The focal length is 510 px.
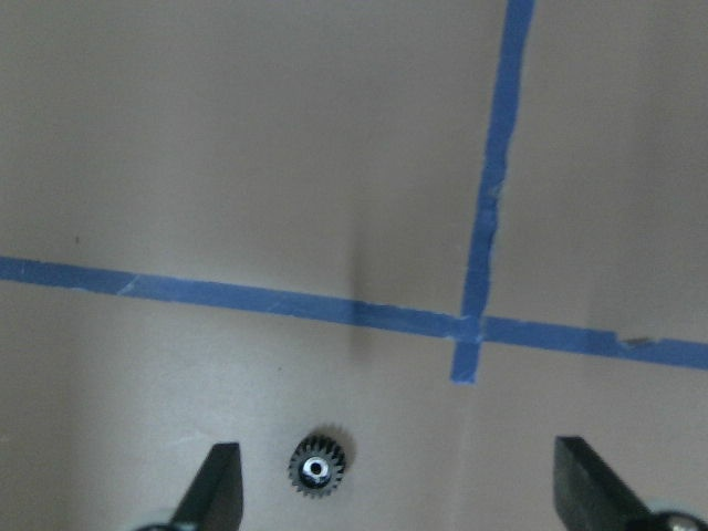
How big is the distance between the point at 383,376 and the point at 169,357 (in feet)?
0.289

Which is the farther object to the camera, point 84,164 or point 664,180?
point 84,164

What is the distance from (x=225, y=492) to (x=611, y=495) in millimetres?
90

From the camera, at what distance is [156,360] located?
0.213 metres

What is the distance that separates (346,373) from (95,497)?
0.122m

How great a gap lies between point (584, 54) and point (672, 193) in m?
0.061

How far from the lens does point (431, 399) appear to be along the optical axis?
7.99 inches

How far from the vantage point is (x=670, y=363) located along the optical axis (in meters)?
0.194

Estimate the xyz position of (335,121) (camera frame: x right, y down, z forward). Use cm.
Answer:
(-0.8, -5.6, 20.0)

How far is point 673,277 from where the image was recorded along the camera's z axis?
0.192m

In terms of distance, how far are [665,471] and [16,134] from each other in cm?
29.3

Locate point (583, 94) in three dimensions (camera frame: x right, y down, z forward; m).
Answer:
(0.084, -0.064, 0.191)

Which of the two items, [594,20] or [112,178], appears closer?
[594,20]

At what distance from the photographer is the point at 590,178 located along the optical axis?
193mm

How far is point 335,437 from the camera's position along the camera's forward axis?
0.207m

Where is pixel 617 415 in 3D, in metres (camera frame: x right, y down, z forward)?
(0.100, 0.058, 0.197)

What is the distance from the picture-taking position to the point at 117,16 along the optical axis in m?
0.206

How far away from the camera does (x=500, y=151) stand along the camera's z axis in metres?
0.195

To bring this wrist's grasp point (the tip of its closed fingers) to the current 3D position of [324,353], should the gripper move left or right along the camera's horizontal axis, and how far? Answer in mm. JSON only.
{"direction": "left", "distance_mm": 24}

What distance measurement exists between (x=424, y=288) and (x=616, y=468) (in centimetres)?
10.2

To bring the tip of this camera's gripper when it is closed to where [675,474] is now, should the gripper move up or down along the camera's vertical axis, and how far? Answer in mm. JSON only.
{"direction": "down", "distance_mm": 23}

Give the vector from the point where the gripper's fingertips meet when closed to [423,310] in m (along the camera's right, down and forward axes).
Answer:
(0.014, -0.040, 0.041)

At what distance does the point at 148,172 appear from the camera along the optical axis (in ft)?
0.684

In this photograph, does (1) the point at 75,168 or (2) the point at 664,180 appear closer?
(2) the point at 664,180

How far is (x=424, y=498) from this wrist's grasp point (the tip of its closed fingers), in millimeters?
60
